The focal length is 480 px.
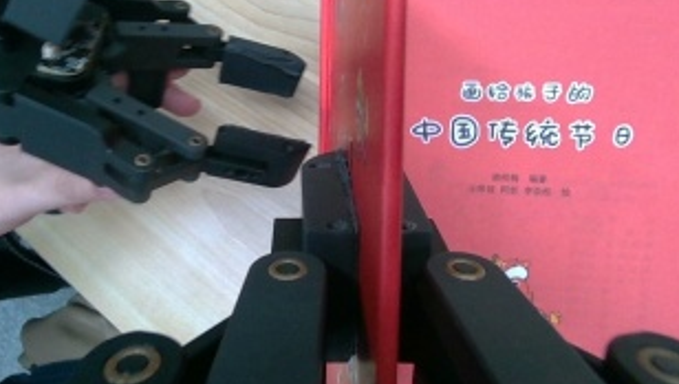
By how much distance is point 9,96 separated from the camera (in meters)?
0.153

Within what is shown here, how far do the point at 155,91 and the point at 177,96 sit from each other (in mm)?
20

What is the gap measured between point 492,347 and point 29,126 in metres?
0.167

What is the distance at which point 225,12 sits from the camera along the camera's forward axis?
28.5 centimetres

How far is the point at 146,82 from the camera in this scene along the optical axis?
225 mm

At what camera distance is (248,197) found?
0.295 m

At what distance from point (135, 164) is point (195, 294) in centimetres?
17.5

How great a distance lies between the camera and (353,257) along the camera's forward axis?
3.20 inches

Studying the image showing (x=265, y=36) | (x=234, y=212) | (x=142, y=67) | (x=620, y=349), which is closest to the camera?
(x=620, y=349)

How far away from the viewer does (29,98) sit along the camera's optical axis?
0.152 m

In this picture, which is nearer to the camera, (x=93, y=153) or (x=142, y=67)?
(x=93, y=153)

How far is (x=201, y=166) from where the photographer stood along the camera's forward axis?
18.3 centimetres

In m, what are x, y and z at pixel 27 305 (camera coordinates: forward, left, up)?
(1.267, 0.852, -0.311)

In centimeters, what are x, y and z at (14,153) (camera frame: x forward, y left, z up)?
(19.0, 13.6, 1.6)

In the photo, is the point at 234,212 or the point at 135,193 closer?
the point at 135,193

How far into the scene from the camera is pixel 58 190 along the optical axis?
195 millimetres

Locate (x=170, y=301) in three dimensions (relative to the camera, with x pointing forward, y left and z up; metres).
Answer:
(0.322, 0.115, -0.074)

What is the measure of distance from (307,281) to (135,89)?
0.630ft

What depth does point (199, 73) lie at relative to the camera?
29.6 centimetres

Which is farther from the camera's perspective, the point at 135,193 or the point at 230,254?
the point at 230,254

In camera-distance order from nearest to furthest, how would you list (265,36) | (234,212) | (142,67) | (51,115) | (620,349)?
(620,349) → (51,115) → (142,67) → (265,36) → (234,212)

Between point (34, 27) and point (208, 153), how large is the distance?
0.072 m

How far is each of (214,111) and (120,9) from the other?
9.8cm
